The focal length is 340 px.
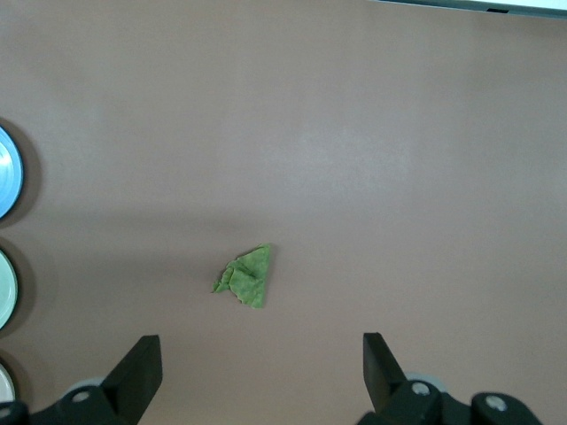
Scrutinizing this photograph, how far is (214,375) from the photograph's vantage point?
629 mm

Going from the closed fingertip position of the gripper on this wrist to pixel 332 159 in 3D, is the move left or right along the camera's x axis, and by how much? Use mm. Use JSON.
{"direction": "right", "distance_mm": 93}

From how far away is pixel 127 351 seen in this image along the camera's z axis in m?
0.618

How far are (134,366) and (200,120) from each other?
0.517m

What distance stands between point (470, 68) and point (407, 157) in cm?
18.7

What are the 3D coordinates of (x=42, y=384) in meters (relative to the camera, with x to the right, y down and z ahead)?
(-0.443, 0.311, 0.619)

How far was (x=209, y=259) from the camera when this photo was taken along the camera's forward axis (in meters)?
0.608

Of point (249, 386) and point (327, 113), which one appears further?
point (249, 386)

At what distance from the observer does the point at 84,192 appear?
1.938 feet

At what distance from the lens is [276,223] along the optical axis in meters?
0.605

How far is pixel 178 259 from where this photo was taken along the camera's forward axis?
1.990ft

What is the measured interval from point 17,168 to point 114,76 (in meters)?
0.223

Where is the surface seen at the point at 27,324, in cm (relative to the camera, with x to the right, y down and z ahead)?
(-46.3, 19.8, 60.8)

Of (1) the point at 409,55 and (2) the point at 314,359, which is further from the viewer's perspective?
(2) the point at 314,359

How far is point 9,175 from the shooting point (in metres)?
0.570

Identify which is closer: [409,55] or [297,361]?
[409,55]

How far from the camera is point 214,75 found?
578 millimetres

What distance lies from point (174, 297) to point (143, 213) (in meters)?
0.159

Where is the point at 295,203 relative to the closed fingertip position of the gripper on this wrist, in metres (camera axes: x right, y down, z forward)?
(0.028, -0.078, 0.438)

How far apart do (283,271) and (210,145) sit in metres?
0.254

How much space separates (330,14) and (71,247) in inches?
23.66

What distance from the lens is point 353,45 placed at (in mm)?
579

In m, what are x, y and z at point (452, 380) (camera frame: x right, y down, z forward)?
(0.315, 0.315, 0.642)

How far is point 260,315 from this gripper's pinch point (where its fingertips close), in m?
0.475

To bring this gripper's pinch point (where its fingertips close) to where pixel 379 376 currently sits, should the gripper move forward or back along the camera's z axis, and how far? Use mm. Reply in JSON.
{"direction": "back", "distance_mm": 42}
